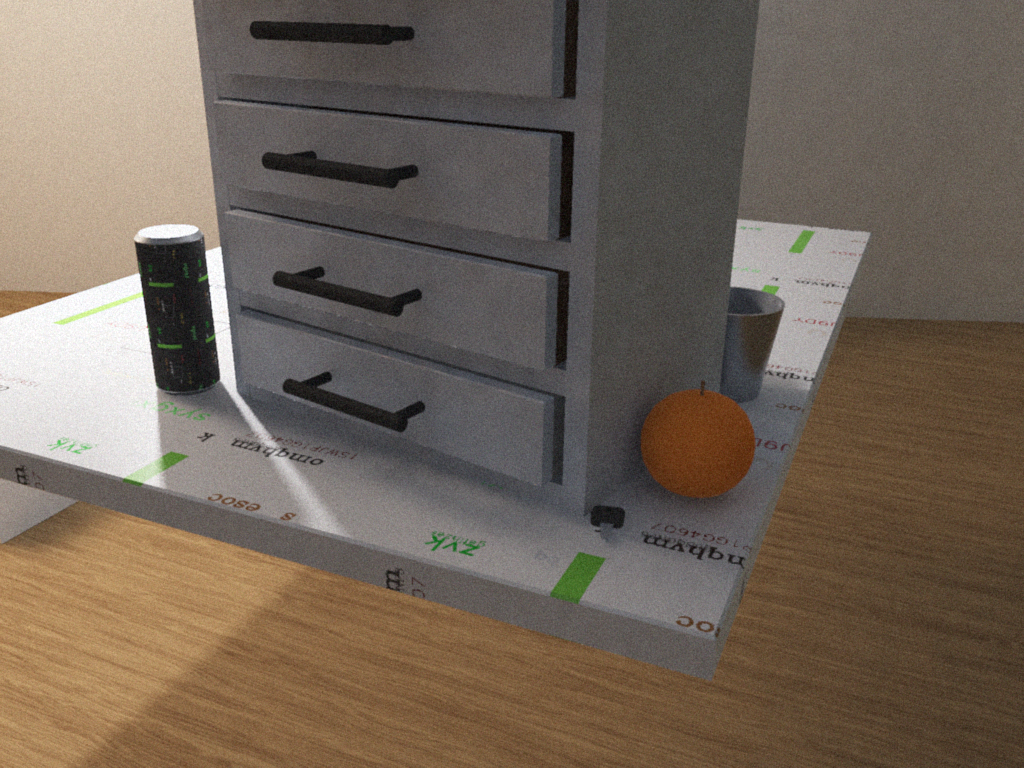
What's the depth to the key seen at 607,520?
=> 23.1 inches
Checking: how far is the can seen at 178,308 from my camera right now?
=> 29.2 inches
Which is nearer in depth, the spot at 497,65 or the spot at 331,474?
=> The spot at 497,65
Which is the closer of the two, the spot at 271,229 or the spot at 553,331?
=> The spot at 553,331
